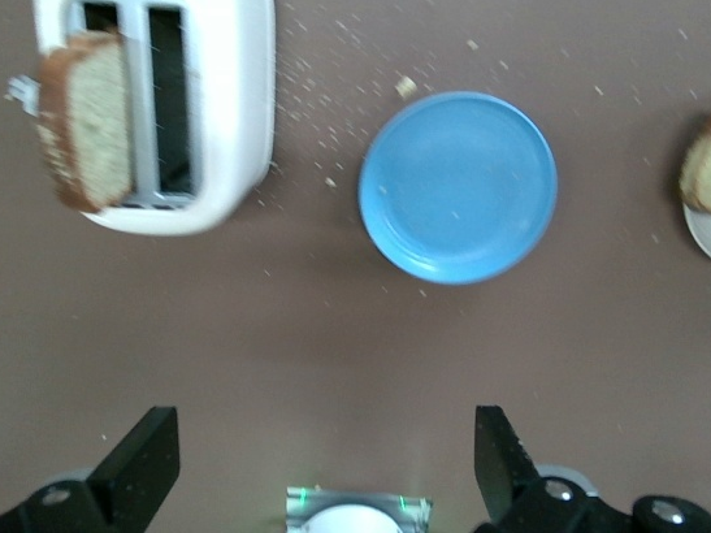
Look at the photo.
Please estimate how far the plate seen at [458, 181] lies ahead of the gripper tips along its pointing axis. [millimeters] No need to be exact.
370
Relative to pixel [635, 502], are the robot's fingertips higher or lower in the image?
higher
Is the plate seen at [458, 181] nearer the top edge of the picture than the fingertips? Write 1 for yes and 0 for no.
1
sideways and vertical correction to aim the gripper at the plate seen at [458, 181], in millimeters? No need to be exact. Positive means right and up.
(112, 77)
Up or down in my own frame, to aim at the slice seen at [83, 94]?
up
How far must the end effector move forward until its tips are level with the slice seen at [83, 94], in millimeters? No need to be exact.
138
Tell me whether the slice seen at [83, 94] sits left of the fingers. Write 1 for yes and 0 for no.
1
